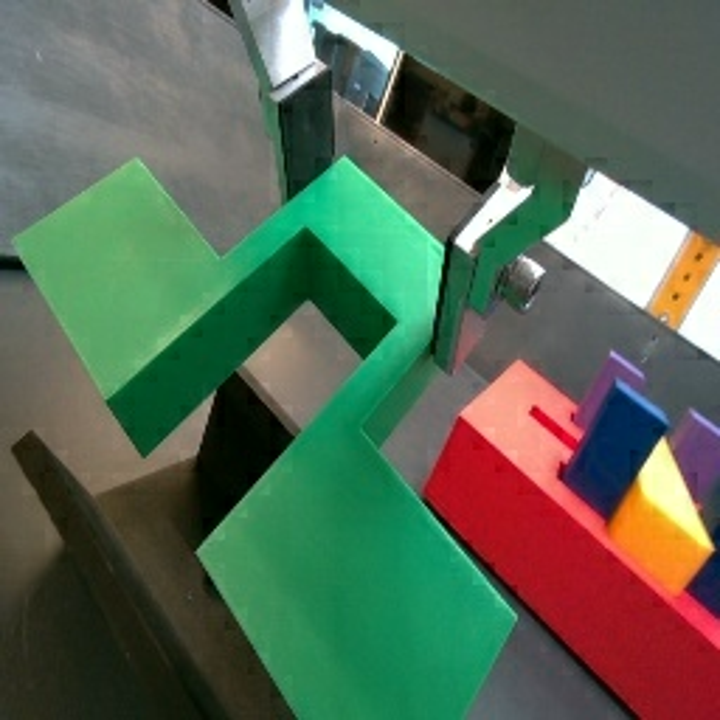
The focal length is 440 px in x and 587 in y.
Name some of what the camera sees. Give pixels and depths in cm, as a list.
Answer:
- fixture (113, 577): 11.3 cm

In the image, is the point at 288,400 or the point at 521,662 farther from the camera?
the point at 288,400

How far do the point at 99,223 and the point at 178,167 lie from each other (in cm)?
23.6

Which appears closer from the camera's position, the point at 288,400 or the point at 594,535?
the point at 594,535

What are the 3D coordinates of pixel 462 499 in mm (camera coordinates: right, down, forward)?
(69, 65, 274)

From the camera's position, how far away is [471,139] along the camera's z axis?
255.1cm

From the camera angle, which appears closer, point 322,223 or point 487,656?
point 487,656

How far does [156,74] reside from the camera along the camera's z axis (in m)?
0.356

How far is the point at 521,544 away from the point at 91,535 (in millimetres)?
226

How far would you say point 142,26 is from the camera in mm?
352

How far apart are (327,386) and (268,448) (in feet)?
0.511

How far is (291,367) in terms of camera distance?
1.090 feet

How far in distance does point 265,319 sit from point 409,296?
52 mm

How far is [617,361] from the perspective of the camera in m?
0.370

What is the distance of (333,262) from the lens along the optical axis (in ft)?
0.481

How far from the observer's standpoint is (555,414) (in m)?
0.380

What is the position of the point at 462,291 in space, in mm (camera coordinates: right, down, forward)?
(28, -13, 112)

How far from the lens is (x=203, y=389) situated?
0.148 meters
